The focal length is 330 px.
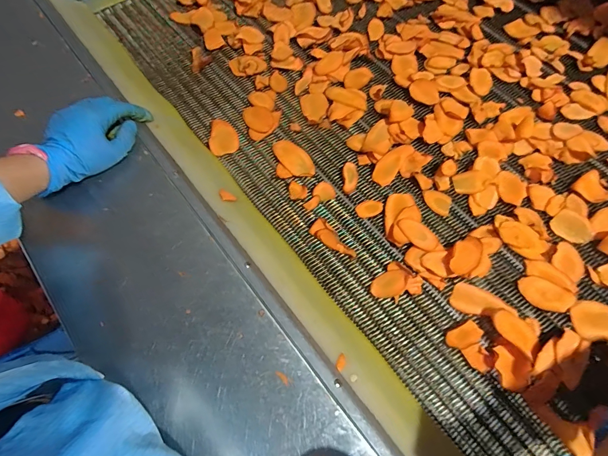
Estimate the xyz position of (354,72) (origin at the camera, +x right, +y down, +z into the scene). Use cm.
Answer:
(8.7, -26.9, 57.0)

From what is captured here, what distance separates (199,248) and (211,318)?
0.282 ft

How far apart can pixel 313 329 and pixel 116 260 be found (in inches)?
9.93

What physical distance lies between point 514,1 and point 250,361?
0.83 metres

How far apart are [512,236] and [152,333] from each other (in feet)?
1.50

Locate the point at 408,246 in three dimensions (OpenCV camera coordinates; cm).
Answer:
(14.3, 2.5, 45.1)

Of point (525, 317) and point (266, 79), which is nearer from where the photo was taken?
point (525, 317)

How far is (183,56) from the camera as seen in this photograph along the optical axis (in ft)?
1.97

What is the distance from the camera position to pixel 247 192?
49.3cm

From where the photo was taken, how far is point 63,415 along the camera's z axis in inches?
8.74

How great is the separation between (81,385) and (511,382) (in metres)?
0.43

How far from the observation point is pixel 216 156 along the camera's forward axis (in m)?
0.52

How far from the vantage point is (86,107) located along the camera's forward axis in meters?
0.42

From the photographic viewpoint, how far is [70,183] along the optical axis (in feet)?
1.40

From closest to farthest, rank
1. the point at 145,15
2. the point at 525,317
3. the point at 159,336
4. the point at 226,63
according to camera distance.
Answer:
the point at 159,336 < the point at 525,317 < the point at 226,63 < the point at 145,15

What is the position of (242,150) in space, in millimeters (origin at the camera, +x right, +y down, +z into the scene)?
(-98, -122, 519)

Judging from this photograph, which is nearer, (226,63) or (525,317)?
(525,317)

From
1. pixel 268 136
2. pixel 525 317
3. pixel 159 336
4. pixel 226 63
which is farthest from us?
pixel 226 63

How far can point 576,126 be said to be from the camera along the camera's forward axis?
530mm

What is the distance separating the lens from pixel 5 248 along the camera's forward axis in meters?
1.06

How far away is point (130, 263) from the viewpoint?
0.40 meters

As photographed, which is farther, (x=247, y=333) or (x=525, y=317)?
(x=525, y=317)

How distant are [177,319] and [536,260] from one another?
45.9 cm
